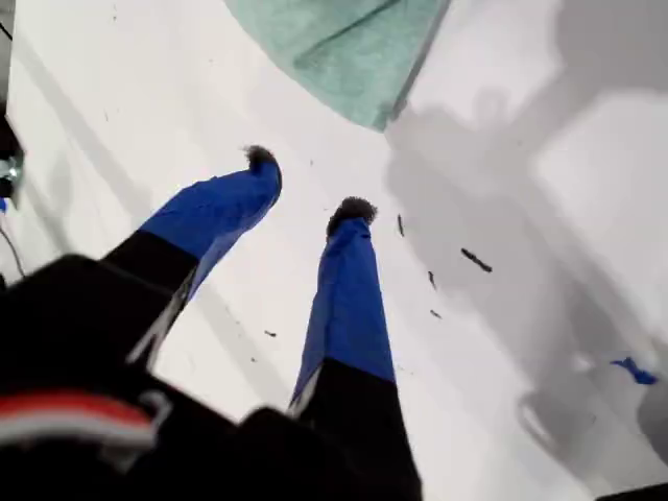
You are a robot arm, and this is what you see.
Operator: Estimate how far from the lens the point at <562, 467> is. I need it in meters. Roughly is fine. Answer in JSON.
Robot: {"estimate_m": 0.22}
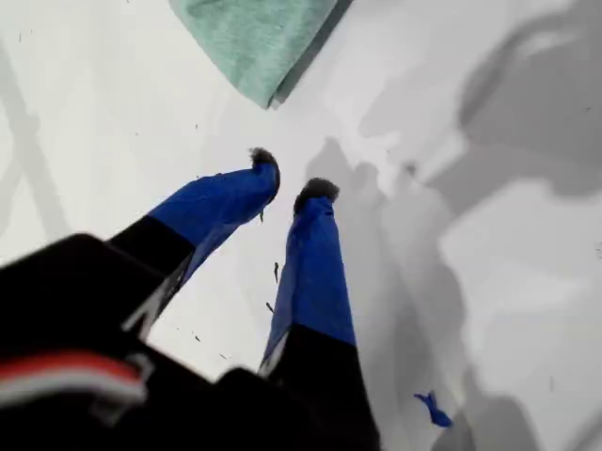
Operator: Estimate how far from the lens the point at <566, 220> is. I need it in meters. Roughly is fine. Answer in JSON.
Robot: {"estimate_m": 0.15}
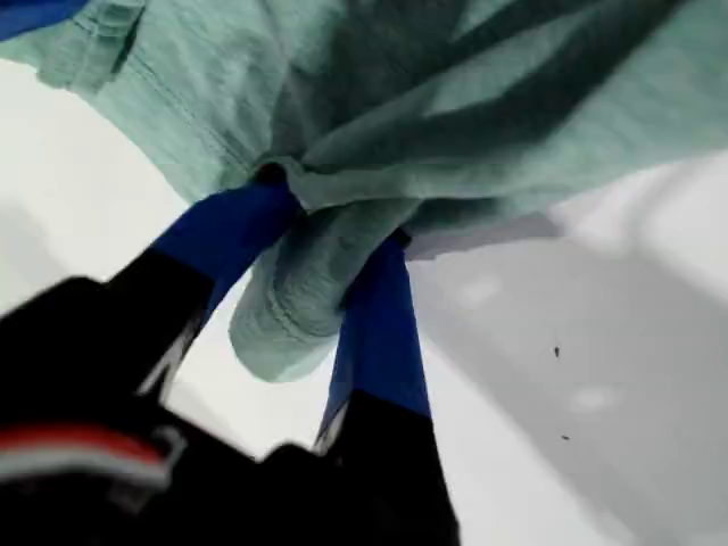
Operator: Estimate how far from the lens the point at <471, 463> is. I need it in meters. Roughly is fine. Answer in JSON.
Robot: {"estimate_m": 0.17}
